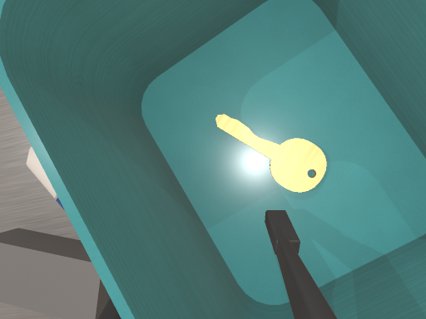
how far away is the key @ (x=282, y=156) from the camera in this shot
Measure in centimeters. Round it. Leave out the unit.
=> 11
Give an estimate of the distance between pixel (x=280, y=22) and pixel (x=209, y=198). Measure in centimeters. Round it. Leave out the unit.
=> 10
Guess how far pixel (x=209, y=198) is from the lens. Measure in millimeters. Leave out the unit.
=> 124
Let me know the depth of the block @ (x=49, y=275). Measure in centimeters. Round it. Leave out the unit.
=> 12
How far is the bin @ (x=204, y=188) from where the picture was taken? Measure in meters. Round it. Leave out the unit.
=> 0.12
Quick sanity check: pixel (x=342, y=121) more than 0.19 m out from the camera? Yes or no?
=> No
